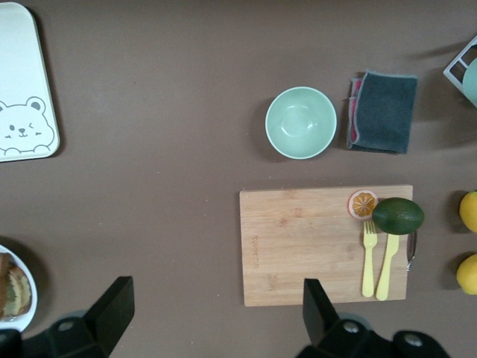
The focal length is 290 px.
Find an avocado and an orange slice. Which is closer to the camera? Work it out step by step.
Avocado: pixel (398, 215), depth ≈ 49.3 cm
Orange slice: pixel (364, 205), depth ≈ 54.5 cm
Comparison: 49.3 < 54.5
Closer: avocado
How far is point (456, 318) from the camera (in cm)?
60.1
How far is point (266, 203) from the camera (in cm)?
55.1
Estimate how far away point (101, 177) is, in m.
0.56
